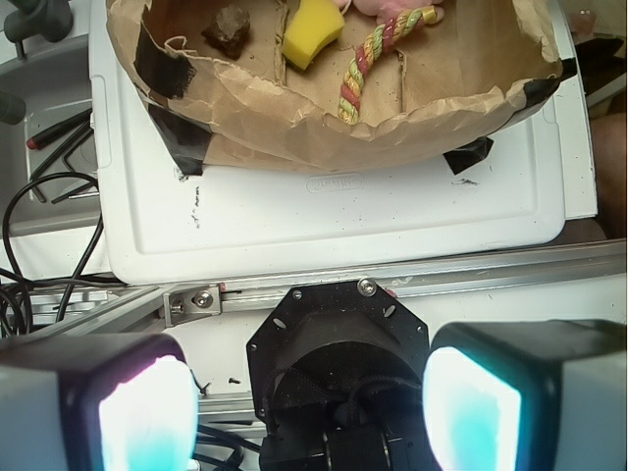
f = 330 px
> Give me the range from the camera to the bag at 324,137. Roughly is fine.
around 0.17 m
> Give me the range from the camera to the white board at 342,206. Roughly is fine.
around 0.30 m
> Give me the range from the camera to the metal rail at 490,270. Roughly is fine.
around 0.29 m
